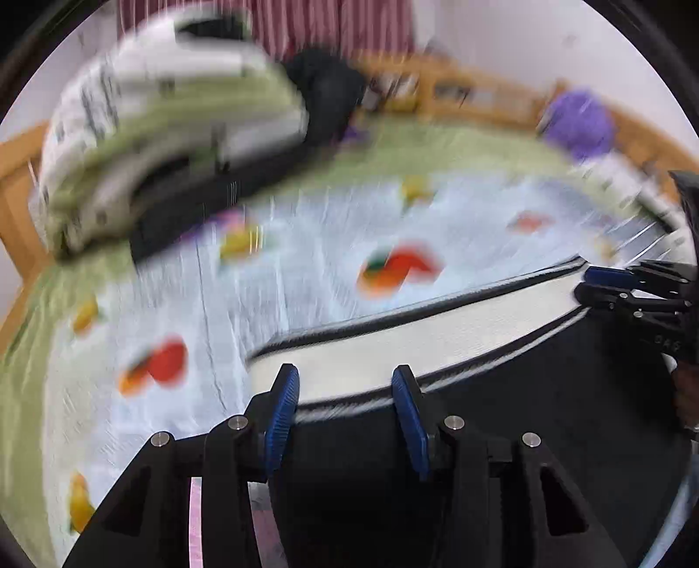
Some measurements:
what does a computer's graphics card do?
it handles the processing needed to draw images and video on the screen.

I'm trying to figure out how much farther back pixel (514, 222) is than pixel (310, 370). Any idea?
18.9 cm

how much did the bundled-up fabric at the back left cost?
can't tell its price from a photo.

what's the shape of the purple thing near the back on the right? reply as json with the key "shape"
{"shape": "roundish"}

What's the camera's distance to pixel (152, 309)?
23.6 cm

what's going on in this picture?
grippers with blue-padded fingers are around a dark piece of fabric with a pale band along its edge, on a bed-like surface with a fruit-print covering, with bundled fabric and a wooden rail behind.

